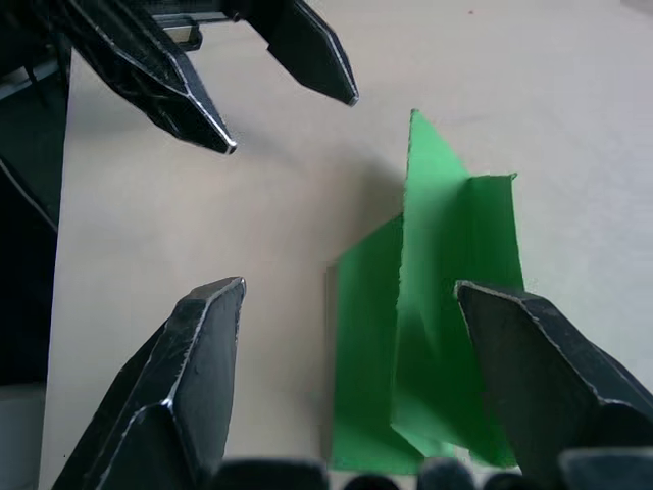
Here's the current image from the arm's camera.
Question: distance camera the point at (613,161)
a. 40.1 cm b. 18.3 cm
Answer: b.

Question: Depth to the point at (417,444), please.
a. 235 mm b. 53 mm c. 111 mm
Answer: c.

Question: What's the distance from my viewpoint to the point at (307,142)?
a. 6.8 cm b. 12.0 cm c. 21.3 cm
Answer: c.

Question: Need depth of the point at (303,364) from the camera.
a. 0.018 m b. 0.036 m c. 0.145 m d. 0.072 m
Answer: c.

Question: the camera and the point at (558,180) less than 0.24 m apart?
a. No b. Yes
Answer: b.

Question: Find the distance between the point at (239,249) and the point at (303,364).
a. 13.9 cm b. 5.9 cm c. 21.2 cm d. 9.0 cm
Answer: b.

